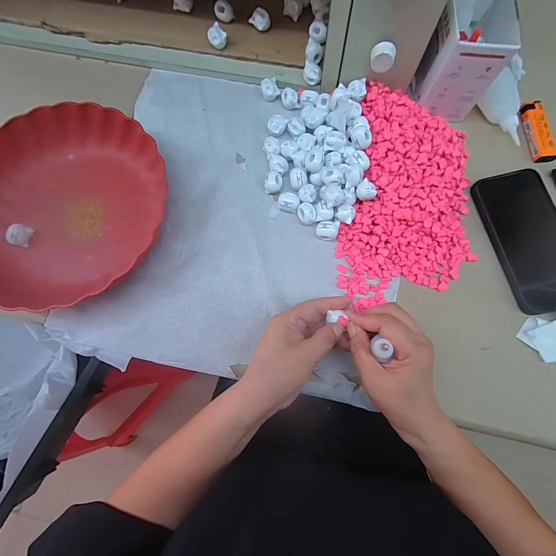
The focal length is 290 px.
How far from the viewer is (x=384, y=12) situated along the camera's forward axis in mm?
288

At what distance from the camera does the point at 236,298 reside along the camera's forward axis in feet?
1.084

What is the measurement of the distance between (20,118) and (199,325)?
33.8cm

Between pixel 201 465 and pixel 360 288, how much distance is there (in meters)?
0.234

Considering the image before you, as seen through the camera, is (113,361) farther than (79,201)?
No

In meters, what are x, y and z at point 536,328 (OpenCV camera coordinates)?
(0.273, 0.053, 0.307)

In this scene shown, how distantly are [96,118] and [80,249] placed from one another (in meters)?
0.163

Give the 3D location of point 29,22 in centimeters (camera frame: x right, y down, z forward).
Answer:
(-36.3, -37.2, 42.4)

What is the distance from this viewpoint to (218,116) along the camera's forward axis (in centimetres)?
38.9

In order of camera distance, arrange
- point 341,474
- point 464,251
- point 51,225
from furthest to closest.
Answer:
point 51,225 > point 464,251 > point 341,474

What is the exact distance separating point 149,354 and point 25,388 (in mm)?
461

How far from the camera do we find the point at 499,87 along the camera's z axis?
1.193ft

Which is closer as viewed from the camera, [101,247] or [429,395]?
[429,395]

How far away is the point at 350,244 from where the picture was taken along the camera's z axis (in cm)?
33.8

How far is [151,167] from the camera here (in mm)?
367

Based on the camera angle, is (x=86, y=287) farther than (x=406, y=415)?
Yes

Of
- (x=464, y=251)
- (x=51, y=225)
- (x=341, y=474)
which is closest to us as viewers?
(x=341, y=474)

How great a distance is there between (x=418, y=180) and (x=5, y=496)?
2.453 feet

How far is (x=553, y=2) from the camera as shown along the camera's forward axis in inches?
16.70

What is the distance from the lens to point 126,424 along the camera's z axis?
90.2 cm

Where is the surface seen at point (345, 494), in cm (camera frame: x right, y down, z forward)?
(5.2, 16.5, 22.2)

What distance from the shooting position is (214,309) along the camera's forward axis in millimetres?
324

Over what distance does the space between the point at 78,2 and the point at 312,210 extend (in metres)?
0.480
